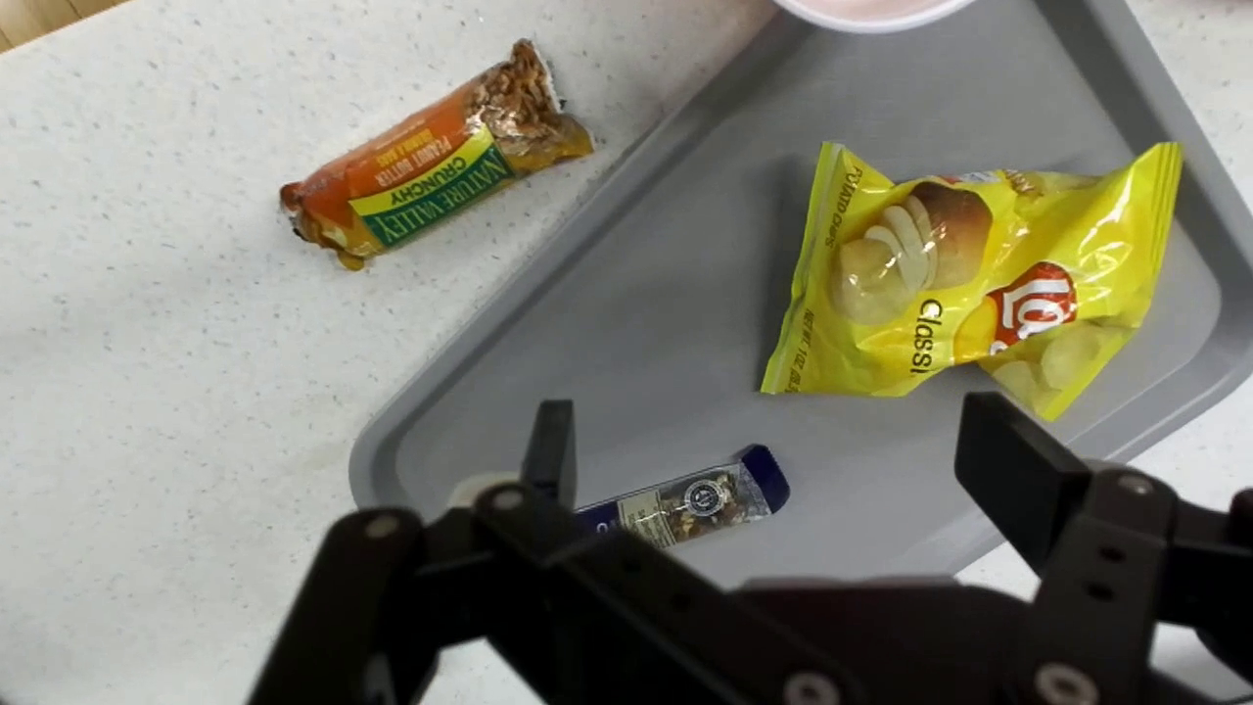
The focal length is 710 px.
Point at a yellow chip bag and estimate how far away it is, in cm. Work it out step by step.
Location: (979, 273)
Edge pixels: (800, 252), (1156, 285)
Apparent span = √((1156 - 800)² + (285 - 252)²) = 358 px
True span ≈ 13.8 cm
Distance from the camera = focal length · true span / apparent span = 710 · 13.8 / 358 = 27.4 cm
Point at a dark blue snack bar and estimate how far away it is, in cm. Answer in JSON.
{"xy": [710, 497], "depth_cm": 37.9}
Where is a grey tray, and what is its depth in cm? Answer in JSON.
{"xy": [645, 324], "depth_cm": 34.9}
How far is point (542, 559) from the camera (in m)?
0.10
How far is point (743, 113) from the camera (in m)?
0.30
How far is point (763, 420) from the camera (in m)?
0.38
